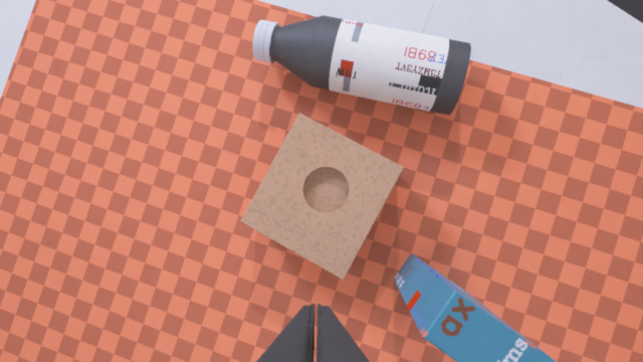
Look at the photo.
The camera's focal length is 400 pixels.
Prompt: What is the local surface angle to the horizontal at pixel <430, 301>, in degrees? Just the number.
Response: 90

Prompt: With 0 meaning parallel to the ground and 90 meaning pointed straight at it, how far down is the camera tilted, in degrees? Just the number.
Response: 84

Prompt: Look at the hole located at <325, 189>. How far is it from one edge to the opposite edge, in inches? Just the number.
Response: 1.3

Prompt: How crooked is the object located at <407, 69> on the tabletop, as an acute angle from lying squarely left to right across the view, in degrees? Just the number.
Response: 13

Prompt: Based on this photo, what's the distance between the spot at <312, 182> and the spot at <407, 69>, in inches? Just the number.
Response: 4.0

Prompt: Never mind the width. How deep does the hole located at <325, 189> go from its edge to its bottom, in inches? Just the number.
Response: 0.3

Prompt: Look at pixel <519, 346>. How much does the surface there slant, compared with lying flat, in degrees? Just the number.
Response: 1

